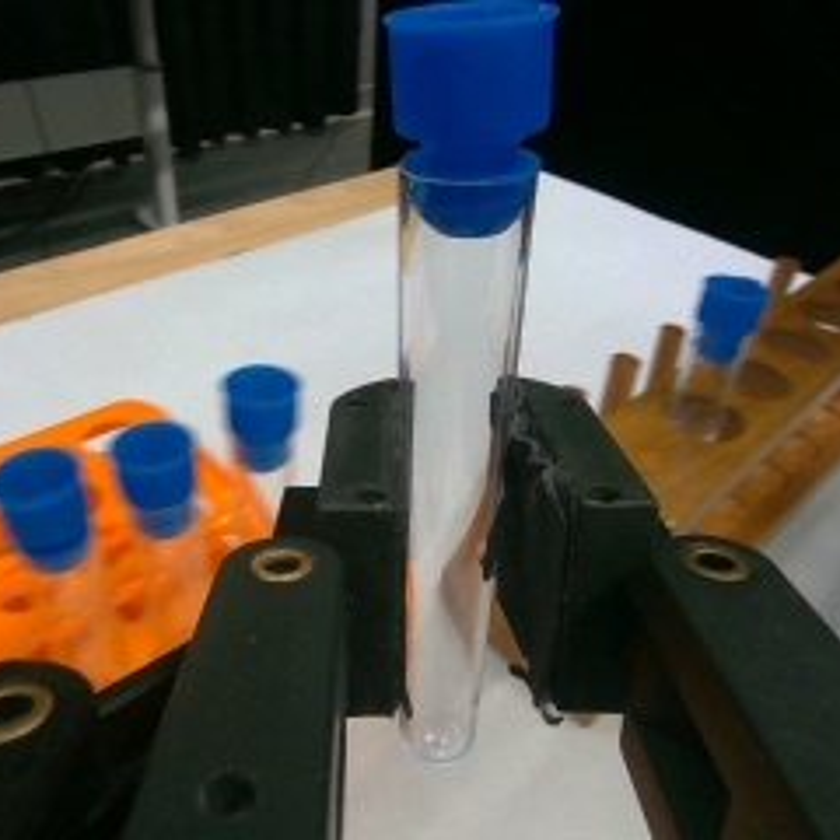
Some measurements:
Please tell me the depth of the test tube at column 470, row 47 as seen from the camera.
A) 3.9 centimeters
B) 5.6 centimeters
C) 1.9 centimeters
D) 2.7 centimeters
B
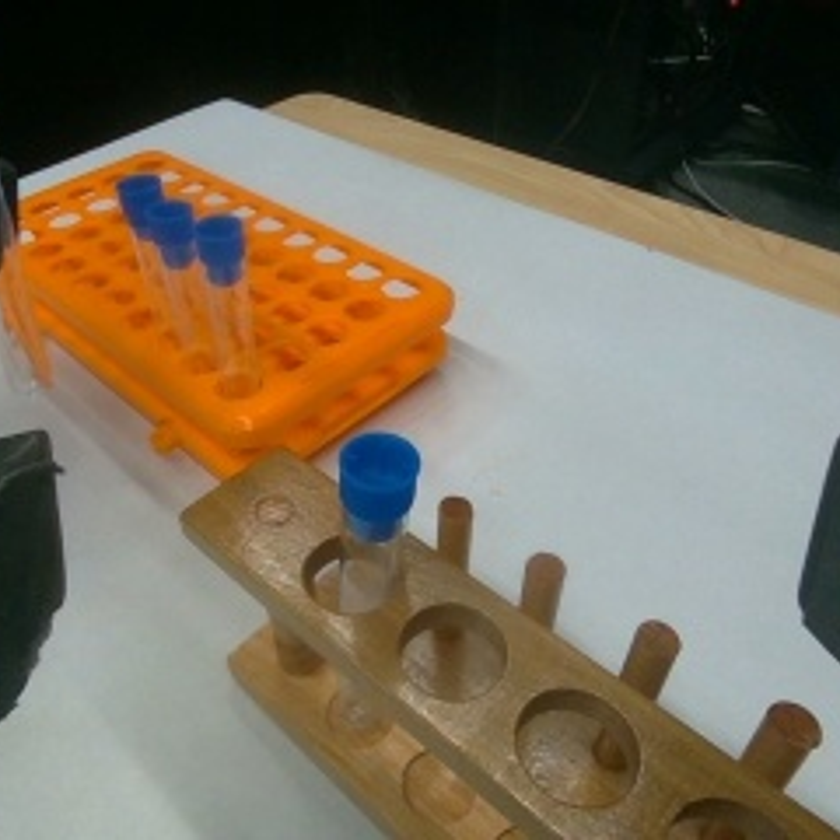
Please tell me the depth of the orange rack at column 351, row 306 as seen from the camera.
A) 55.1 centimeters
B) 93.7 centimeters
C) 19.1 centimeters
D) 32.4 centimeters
D
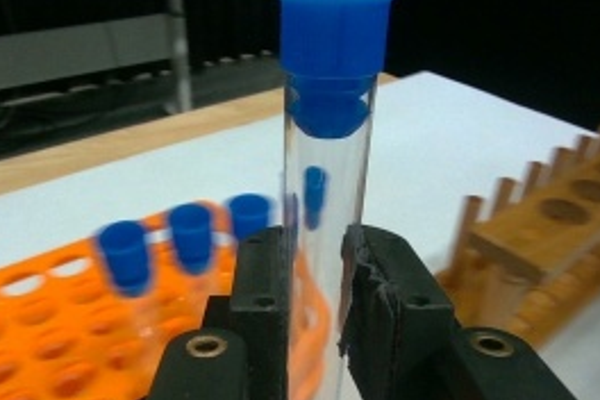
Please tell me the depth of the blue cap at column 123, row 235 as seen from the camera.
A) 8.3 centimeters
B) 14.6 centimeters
B
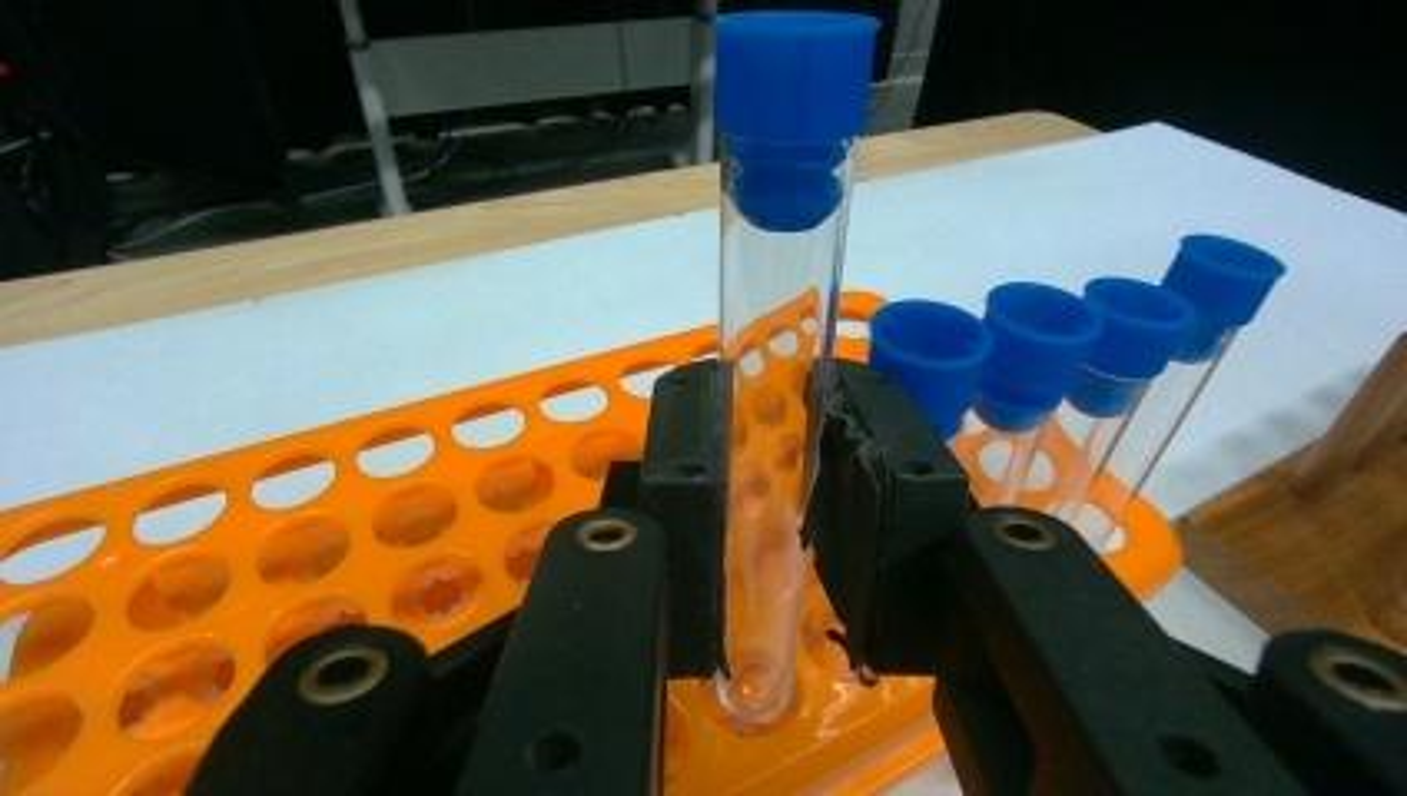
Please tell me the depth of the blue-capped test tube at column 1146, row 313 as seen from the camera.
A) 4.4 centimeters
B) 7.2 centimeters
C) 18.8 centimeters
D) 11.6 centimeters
D
